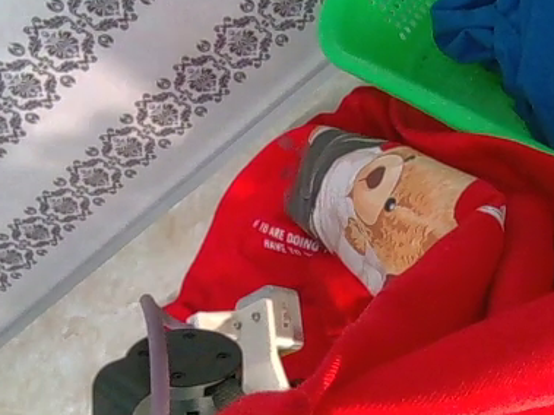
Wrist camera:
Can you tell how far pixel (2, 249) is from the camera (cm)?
about 72.5 cm
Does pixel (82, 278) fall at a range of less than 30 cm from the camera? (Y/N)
N
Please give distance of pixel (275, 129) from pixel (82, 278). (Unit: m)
about 0.333 m
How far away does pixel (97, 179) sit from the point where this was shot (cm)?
about 68.3 cm
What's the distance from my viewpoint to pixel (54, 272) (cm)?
about 78.5 cm
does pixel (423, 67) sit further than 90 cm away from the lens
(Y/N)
N
